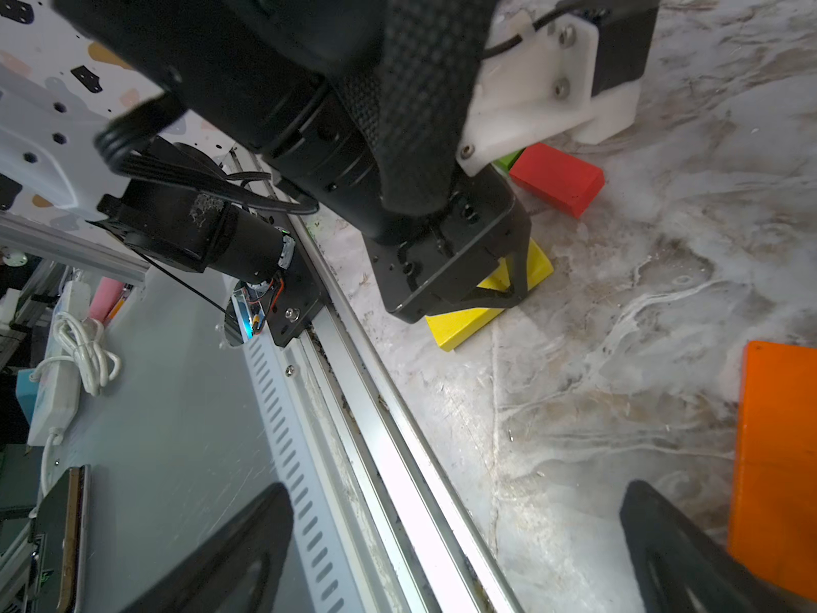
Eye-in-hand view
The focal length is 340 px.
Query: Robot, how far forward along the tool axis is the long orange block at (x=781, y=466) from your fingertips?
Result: ~0.035 m
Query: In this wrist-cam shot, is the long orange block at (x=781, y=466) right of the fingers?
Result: yes
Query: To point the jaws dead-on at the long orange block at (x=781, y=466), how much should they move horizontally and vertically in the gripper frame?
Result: 0.130 m to the right / 0.029 m down
